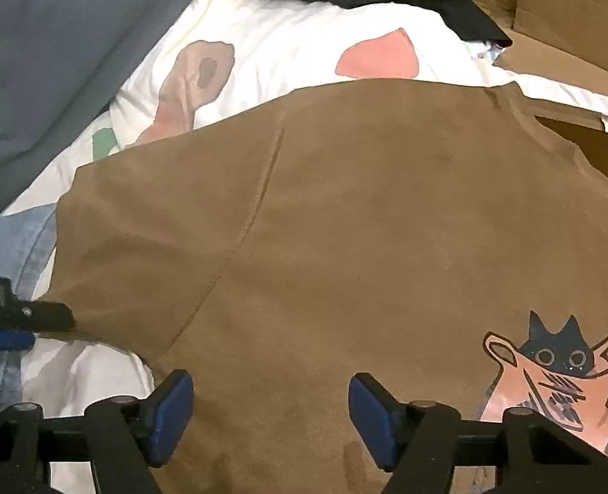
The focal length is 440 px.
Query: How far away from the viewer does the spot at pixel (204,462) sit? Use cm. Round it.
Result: It's 21 centimeters away.
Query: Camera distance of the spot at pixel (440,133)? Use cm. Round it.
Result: I'd estimate 32 centimeters.
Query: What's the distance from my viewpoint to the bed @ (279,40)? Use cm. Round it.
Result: Depth: 38 centimeters.
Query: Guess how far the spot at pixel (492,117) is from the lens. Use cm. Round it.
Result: Its depth is about 33 centimeters.
